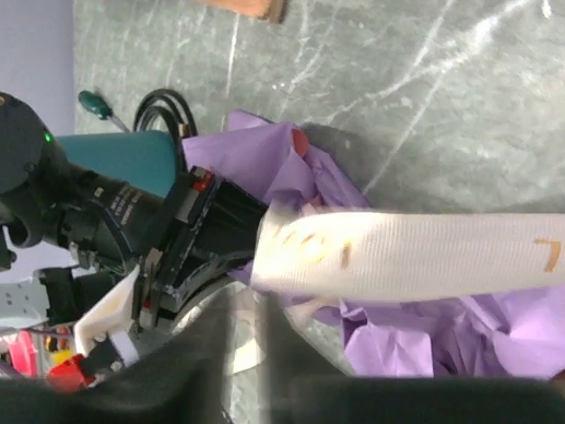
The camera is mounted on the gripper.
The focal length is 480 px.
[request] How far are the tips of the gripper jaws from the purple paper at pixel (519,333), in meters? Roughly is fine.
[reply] 0.14 m
